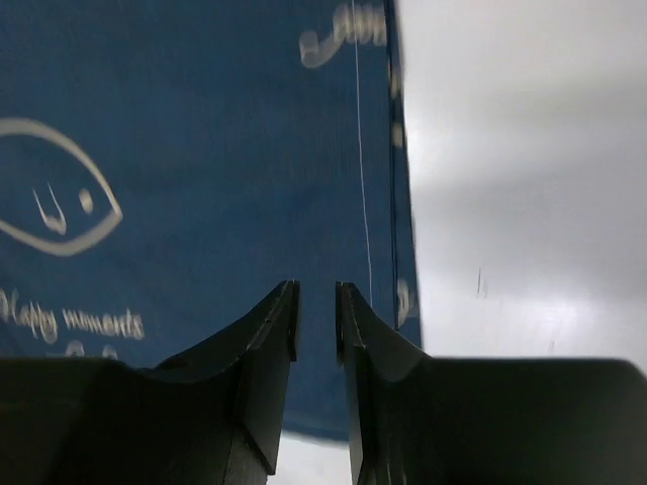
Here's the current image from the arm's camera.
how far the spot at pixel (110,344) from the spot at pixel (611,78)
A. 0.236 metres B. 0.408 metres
B

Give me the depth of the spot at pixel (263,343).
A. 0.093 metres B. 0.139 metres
A

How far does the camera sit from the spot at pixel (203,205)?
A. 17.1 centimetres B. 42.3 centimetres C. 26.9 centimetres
C

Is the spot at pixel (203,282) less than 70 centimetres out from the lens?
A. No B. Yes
B

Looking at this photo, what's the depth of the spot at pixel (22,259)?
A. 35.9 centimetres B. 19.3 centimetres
A

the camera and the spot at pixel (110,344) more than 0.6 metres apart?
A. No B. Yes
A

